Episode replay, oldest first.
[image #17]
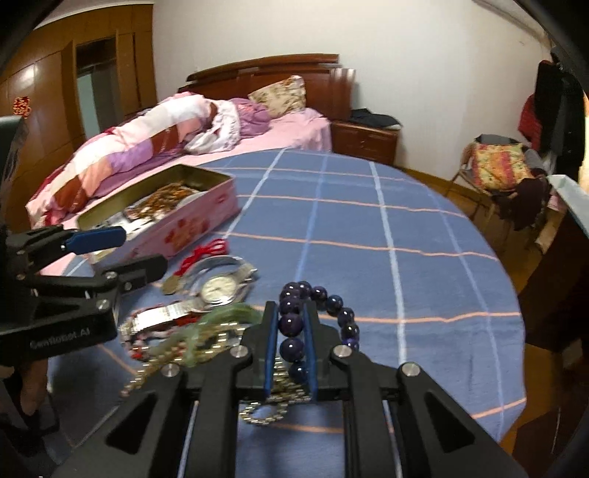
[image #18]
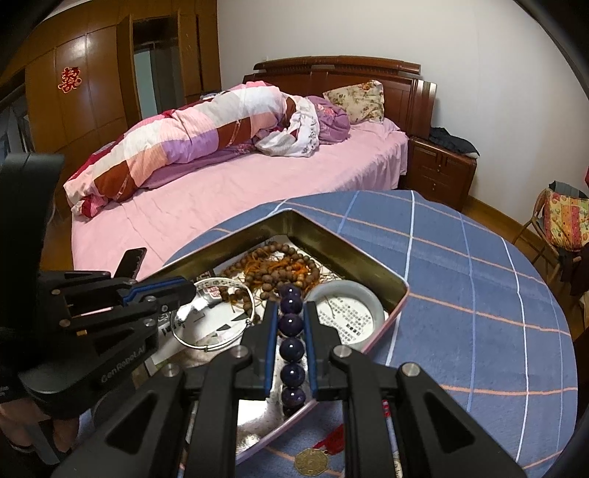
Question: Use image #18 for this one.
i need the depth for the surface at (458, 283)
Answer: 20.3 centimeters

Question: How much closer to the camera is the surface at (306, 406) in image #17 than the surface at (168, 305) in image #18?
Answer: 2.2 centimeters

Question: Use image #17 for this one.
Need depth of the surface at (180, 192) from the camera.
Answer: 28.6 centimeters

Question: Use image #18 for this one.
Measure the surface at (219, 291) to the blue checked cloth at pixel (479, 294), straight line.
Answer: 28.6 centimeters

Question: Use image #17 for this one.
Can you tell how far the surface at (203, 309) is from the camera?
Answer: 17.4 centimeters

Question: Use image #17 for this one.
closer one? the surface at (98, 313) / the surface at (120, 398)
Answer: the surface at (98, 313)

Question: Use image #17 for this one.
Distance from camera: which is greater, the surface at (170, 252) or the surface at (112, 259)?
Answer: the surface at (170, 252)

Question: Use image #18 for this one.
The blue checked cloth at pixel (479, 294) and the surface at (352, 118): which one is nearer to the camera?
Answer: the blue checked cloth at pixel (479, 294)

